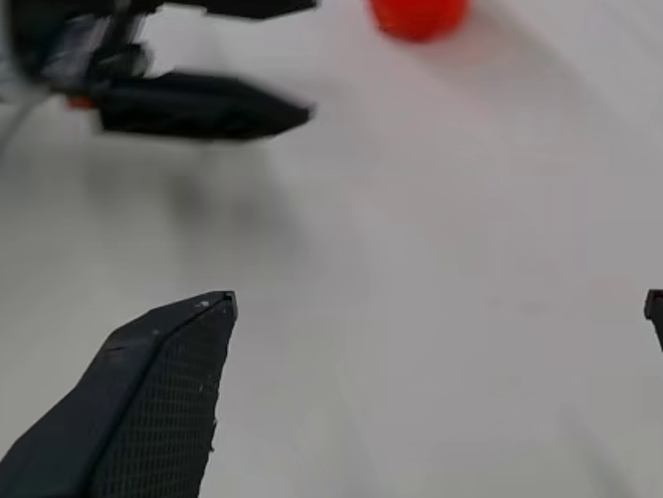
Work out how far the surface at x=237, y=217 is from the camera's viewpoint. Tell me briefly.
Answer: Roughly 28.6 centimeters from the viewpoint.
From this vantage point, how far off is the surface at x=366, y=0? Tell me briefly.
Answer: Estimated at 38.0 centimeters.
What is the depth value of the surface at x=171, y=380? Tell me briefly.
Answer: Maybe 7.7 centimeters.
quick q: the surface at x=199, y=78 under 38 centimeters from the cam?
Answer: yes
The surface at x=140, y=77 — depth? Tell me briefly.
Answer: Close to 23.0 centimeters.
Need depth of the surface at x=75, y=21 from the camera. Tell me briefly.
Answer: Its depth is about 22.0 centimeters.
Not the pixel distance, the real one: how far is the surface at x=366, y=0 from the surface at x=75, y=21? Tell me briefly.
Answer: Straight line: 20.9 centimeters.
